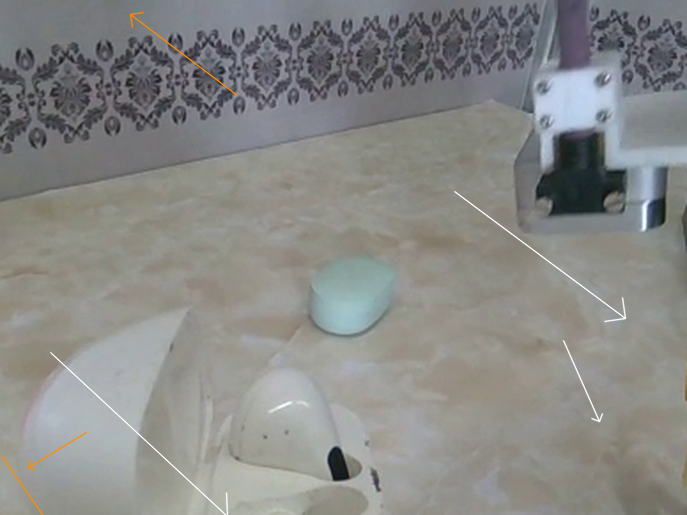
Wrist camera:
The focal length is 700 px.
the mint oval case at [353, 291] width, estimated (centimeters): 5.0
